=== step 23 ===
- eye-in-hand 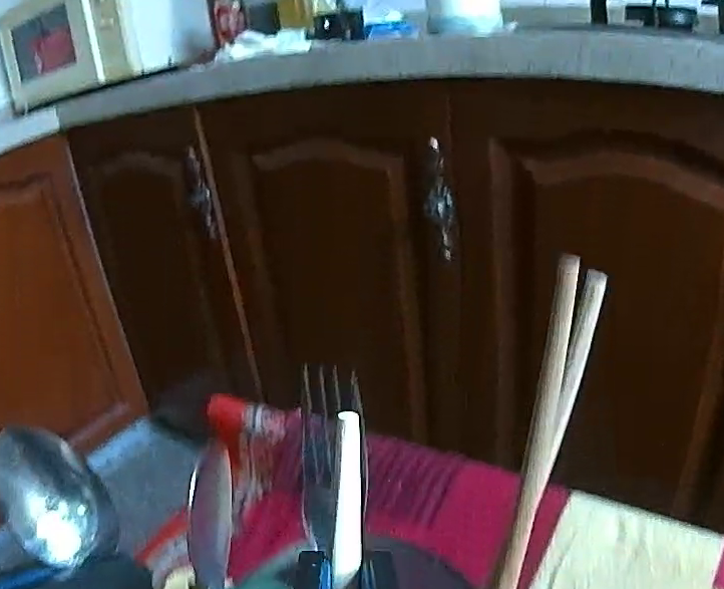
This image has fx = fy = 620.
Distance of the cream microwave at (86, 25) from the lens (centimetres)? 117.1 cm or so.
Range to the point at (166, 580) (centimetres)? I'd estimate 36.6 cm.
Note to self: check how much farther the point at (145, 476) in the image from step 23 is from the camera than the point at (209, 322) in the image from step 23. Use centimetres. Around 19.2 cm deeper.
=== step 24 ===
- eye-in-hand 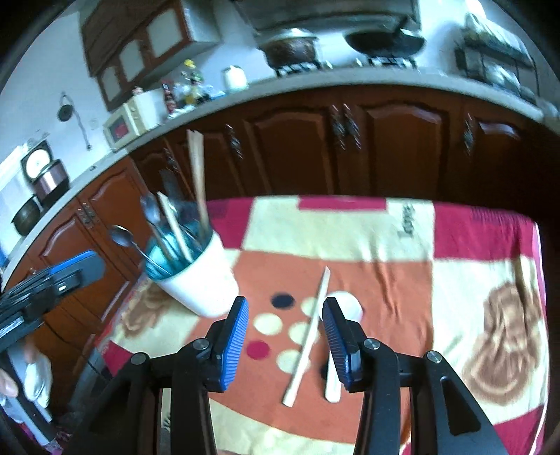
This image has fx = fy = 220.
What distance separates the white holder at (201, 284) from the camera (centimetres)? The camera is 26.4 cm from the white holder at (201, 284).
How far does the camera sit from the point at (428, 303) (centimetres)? Somewhere near 24.2 cm.
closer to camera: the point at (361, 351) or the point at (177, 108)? Closer: the point at (361, 351)
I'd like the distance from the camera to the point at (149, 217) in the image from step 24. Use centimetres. It's 28.0 cm away.
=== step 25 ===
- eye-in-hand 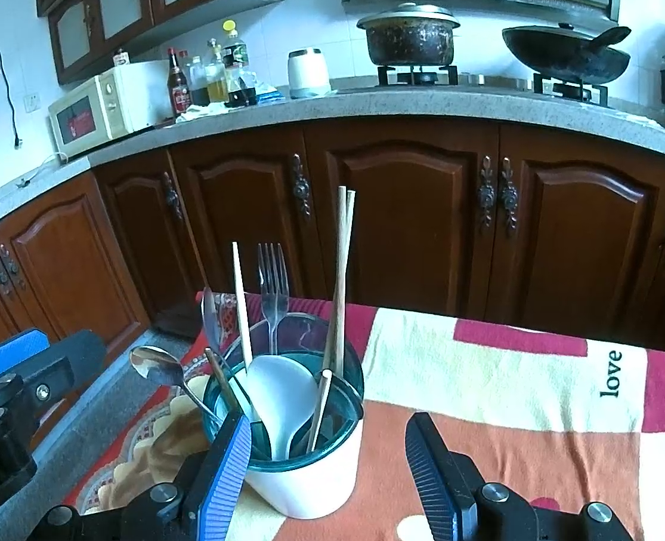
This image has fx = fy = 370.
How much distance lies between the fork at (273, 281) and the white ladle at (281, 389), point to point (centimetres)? About 9.0 cm, straight-line.
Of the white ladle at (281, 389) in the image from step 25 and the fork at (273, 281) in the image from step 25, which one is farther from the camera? The fork, it's more distant.
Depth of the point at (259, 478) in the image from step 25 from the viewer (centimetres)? Depth: 21.7 cm.
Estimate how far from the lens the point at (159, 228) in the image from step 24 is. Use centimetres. It's about 29.8 cm away.
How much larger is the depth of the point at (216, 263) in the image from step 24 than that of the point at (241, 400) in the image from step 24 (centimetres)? About 6.1 cm further away.
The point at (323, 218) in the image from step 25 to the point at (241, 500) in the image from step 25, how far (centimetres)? Roughly 65.2 cm in a straight line.
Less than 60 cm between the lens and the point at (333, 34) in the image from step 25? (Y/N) N.
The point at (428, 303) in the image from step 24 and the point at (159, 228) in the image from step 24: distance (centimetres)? Approximately 41.2 cm.
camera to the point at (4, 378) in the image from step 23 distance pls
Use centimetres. It's 104.4 cm away.
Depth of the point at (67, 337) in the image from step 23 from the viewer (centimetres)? About 115.5 cm.
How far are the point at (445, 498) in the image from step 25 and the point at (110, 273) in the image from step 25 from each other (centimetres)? That's roughly 134.8 cm.
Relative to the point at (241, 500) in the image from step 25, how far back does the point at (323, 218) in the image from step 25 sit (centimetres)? My estimate is 55.6 cm.
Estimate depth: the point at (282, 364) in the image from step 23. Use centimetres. Somewhere near 102.5 cm.
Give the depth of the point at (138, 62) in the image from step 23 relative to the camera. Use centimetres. Looks like 119.7 cm.
